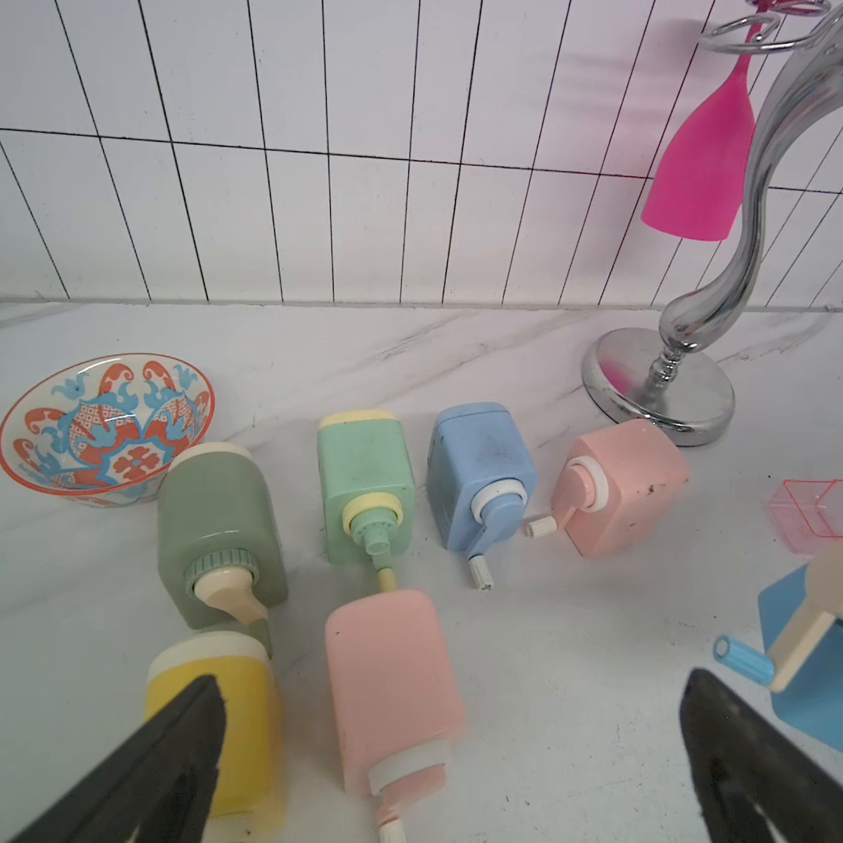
- Please say if the pink sharpener at (393, 680) is on the left or right of the tool.
= left
- What's the forward offset of the pink sharpener at (393, 680) from the fingertips along the tool axis, in mm?
= 69
